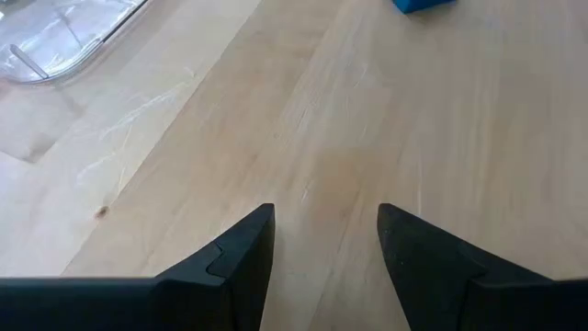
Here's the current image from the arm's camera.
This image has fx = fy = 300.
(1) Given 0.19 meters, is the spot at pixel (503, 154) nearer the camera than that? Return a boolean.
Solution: True
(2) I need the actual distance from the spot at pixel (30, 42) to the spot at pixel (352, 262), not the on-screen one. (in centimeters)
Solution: 21.5
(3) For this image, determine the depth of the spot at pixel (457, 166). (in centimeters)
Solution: 12.4
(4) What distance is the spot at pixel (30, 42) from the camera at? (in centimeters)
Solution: 17.2
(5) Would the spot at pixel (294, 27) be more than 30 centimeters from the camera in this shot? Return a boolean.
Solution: False
